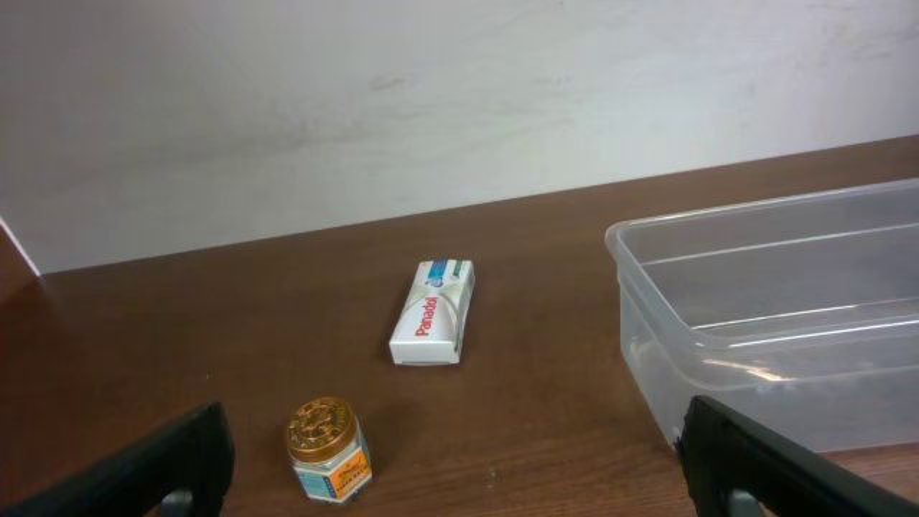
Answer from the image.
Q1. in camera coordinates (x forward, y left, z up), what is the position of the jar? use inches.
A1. (9.8, 2.8, -4.0)

